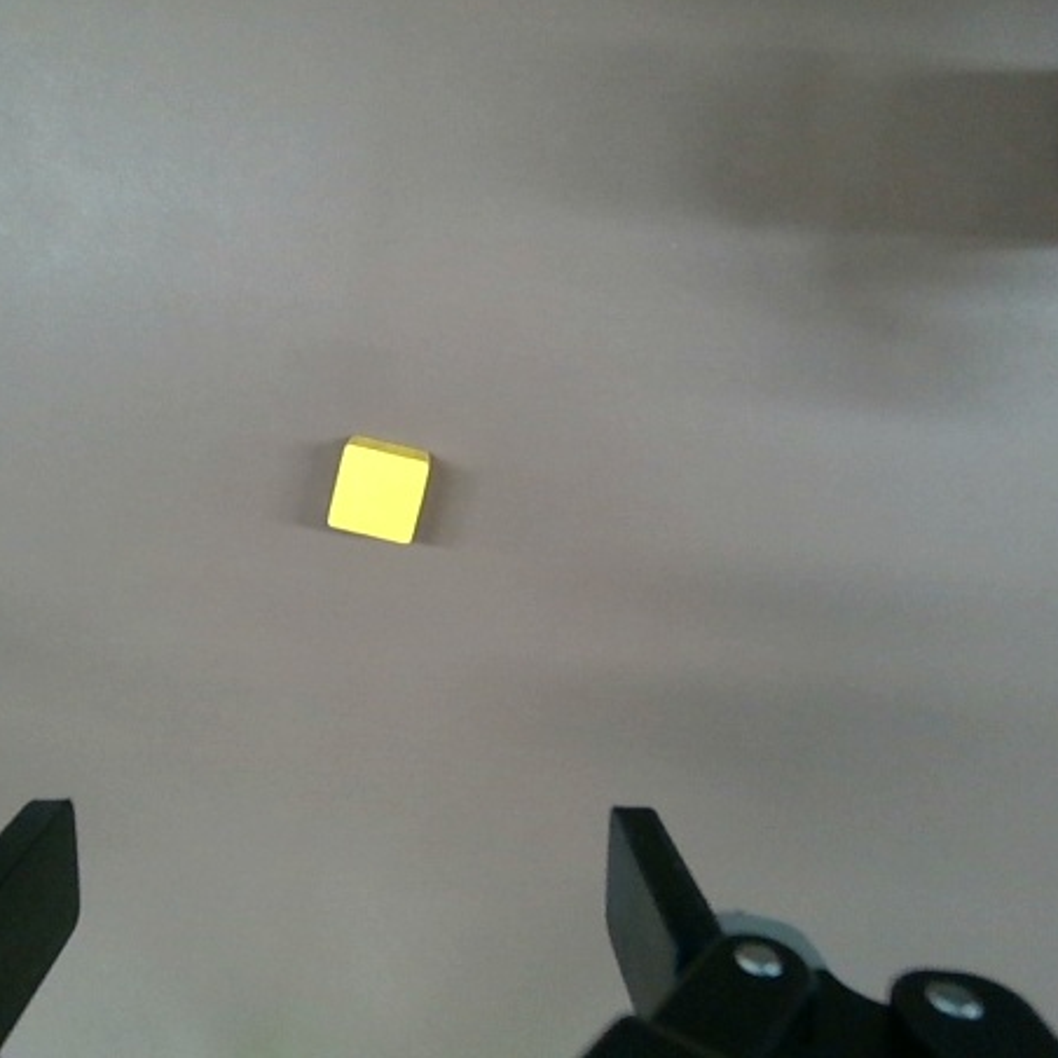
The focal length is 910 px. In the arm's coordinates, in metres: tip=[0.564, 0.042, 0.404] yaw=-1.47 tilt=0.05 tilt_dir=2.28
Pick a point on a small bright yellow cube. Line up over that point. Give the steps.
Small bright yellow cube: at (382, 473)
Going straight down, the gripper lands at: (412, 513)
Error right in the picture: about -0.017 m
Error up in the picture: about 0.023 m
Picture right, in the arm's axes = (cos(yaw), sin(yaw)) = (cos(-1.47), sin(-1.47)) = (0.101, -0.995)
Picture up, in the arm's axes = (-sin(yaw), cos(yaw)) = (0.995, 0.101)
Move = error right * picture right + error up * picture up = -0.017 * (0.101, -0.995) + 0.023 * (0.995, 0.101) = (0.021, 0.019) m
Goal = tip + move = (0.564, 0.042) + (0.021, 0.019) = (0.585, 0.061) m
Length of the move = sqrt(0.021^2 + 0.019^2) = 0.028 m
Lined up to begin with (within 0.02 m)? 0.028 >= 0.02, so no
